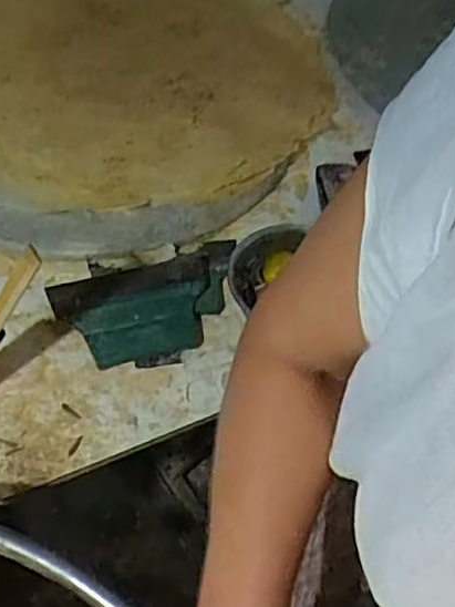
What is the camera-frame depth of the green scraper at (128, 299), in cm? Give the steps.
Edges: (46, 298), (235, 245)
True size parallel to the image plane ≈ 24.3 cm
Apparent size = √((235 − 46)² + (298 − 245)²) = 196 px
Focal length ≈ 690 px
Depth = focal length × true size / apparent size = 690 × 24.3 / 196 = 85.5 cm
